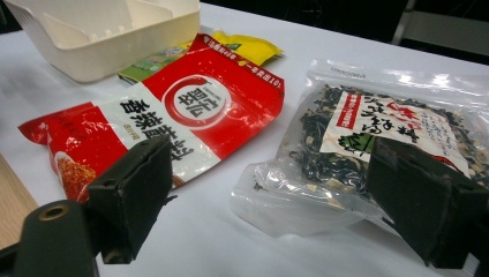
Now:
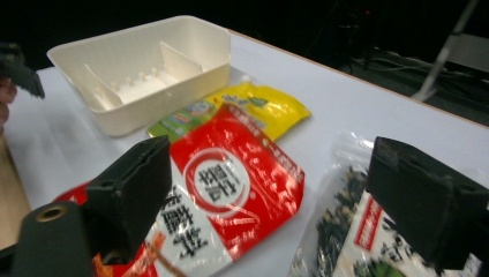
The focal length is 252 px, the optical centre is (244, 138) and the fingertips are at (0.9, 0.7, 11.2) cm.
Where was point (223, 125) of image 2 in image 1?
[198, 55]
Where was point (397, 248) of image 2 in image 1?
[376, 126]
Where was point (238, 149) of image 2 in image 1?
[216, 73]
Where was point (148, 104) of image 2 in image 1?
[118, 46]
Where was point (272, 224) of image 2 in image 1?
[256, 127]
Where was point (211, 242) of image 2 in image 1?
[197, 149]
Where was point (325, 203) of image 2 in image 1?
[306, 106]
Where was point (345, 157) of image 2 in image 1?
[320, 79]
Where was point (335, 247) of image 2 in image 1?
[319, 129]
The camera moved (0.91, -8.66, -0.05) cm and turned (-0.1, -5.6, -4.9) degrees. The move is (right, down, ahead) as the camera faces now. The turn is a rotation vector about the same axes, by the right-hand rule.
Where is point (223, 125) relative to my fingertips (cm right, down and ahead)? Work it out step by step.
Same point in image 1: (198, 55)
Lens distortion: small
Corrected for the turn = (198, 55) rotated by (0.1, 5.6, 4.9) degrees = (230, 53)
Parallax in y = 53 - 125 = -72 px
Pixels from centre = 53 - 138 = -85 px
Depth = (focal length * move down - pixels from centre * move ahead) / parallax = (252 * (-8.66) - (-85) * (-0.05)) / (-72) = (-2182.32 - 4.25) / (-72) = -2186.57 / (-72) = 30.4 cm
Right of the camera = (x - centre x) * depth / focal length = (223 - 244) * 30.4 / 252 = -2.5 cm
Down from the camera = (y - centre y) * depth / focal length = (125 - 138) * 30.4 / 252 = -1.6 cm
From the fingertips = (right, down, depth) - fingertips = (-2.5, -1.6, 30.4) - (0.9, 0.7, 11.2) = (-3.4, -2.3, 19.2) cm
Would closing now pinch that exact spot? no
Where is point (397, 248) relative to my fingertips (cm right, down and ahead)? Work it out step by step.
Same point in image 1: (376, 126)
Lens distortion: small
Corrected for the turn = (376, 126) rotated by (0.1, 5.6, 4.9) degrees = (410, 138)
Parallax in y = 138 - 248 = -110 px
Pixels from centre = 138 - 138 = 0 px
Depth = (focal length * move down - pixels from centre * move ahead) / parallax = (252 * (-8.66) - 0 * (-0.05)) / (-110) = (-2182.32 - 0) / (-110) = -2182.32 / (-110) = 19.8 cm
Right of the camera ≈ 12.2 cm
Down from the camera ≈ 8.8 cm
From the fingertips = (right, down, depth) - fingertips = (12.2, 8.8, 19.8) - (0.9, 0.7, 11.2) = (11.3, 8.1, 8.6) cm
Would closing now pinch that exact spot? no
